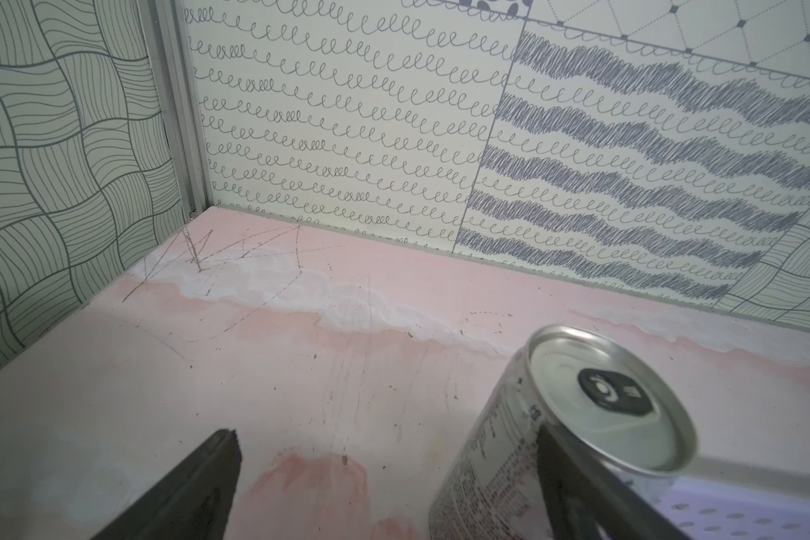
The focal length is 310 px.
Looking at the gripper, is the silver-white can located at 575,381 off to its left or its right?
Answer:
Right.
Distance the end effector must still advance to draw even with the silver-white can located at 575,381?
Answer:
0.7in.
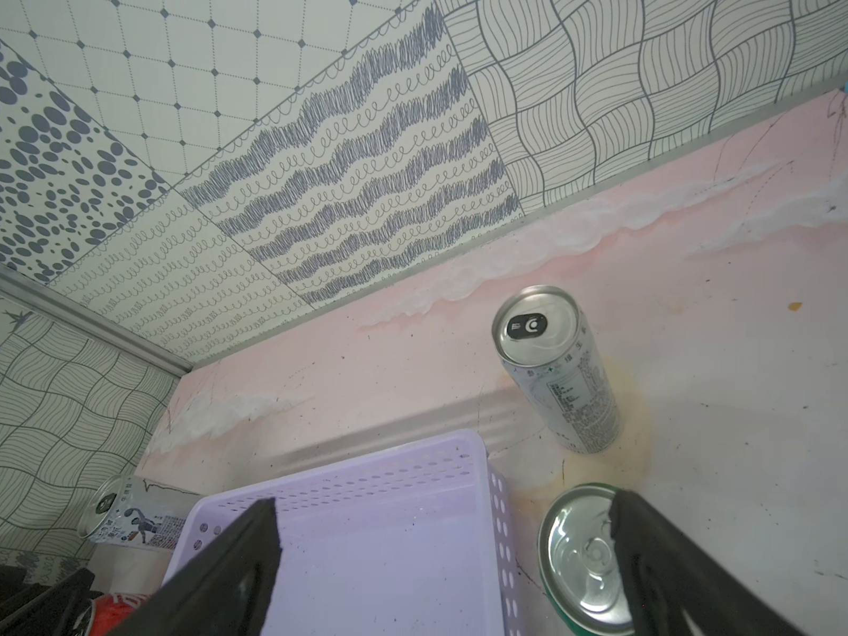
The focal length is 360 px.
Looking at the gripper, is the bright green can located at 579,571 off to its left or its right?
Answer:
Right.
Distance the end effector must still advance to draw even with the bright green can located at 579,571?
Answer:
1.4in.
